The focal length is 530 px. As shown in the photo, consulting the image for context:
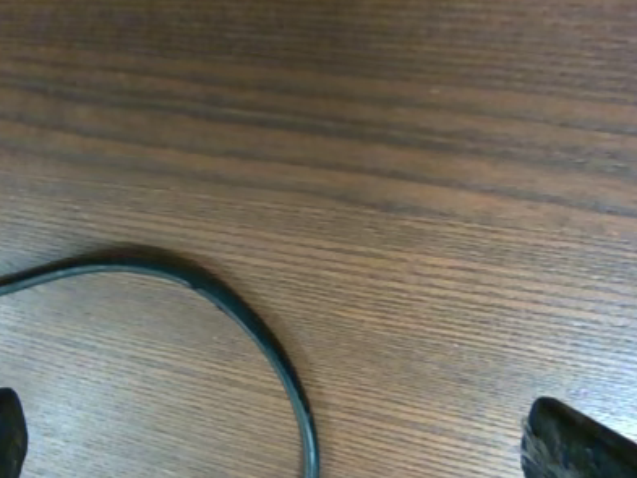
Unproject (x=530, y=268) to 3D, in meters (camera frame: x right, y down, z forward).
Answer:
(0.059, 0.008, 0.152)

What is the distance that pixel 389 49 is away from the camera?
5.88 inches

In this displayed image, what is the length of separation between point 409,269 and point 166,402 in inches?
3.98

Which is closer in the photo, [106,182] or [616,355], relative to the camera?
[616,355]

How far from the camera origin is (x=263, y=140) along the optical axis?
0.162 metres

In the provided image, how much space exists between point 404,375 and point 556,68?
0.097 meters

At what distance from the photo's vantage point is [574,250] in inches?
5.87

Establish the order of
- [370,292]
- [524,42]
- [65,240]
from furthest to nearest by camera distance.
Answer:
[65,240] > [370,292] > [524,42]

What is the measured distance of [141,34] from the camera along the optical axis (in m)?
0.164

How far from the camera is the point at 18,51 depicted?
17.5 cm

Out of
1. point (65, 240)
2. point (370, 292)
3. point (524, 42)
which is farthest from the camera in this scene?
point (65, 240)

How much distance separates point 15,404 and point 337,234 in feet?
0.328

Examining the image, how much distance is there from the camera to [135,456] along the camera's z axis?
197mm

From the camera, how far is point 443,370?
16.4 centimetres

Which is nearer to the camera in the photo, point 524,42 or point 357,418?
point 524,42

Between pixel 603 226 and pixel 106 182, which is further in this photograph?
pixel 106 182

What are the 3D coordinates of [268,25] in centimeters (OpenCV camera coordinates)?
(-1.5, -6.4, 15.5)

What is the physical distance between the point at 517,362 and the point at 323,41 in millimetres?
109

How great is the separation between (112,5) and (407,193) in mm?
112

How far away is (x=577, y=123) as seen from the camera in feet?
0.469

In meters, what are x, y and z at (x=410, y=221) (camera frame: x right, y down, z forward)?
(0.027, -0.005, 0.157)

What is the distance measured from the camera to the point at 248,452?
7.28 inches
